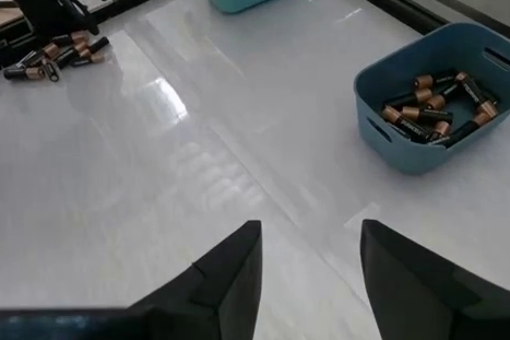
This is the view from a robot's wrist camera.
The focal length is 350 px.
Q: Starting from the current fingertip position, how should the arm move in the gripper frame to reach the blue bin @ (440, 96) (inches)? Use a full sentence.
A: In the end effector's own frame, reaching the blue bin @ (440, 96) takes a move of 5.9 in to the right, 0.4 in up and 10.4 in forward.
